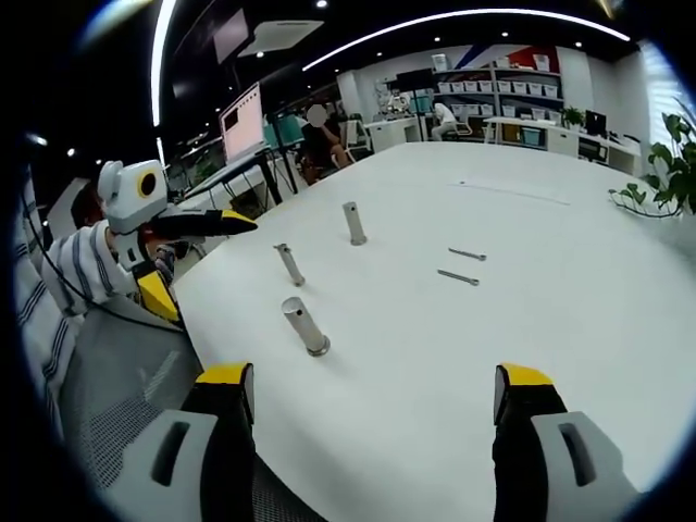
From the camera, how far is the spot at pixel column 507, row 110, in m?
Around 3.134 m.
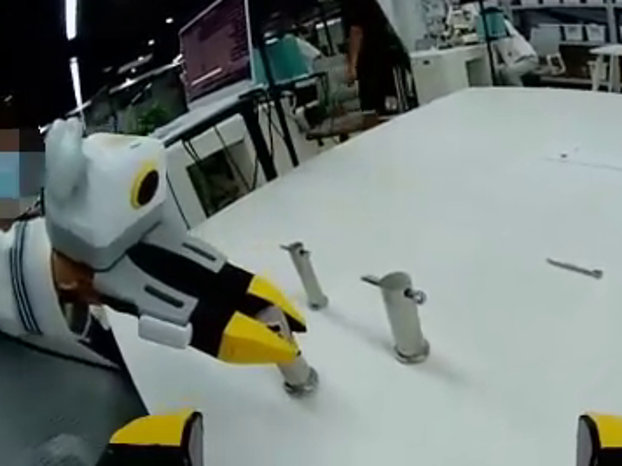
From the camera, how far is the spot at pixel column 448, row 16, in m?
Around 4.036 m.
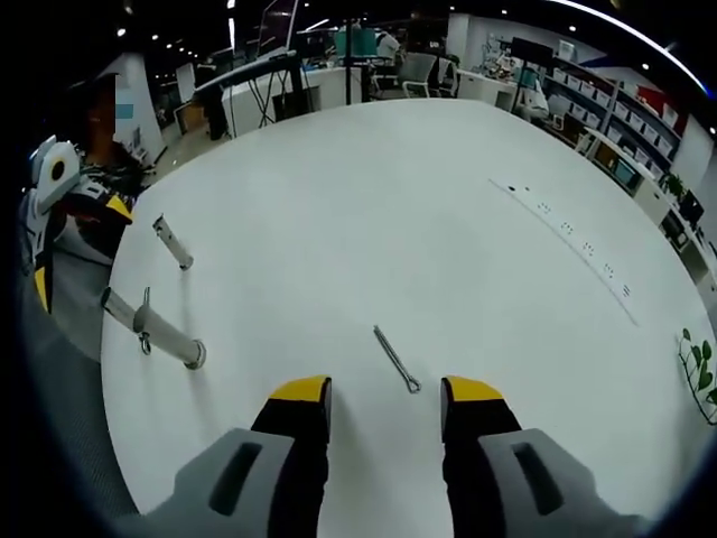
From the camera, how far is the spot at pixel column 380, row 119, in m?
Around 0.428 m.
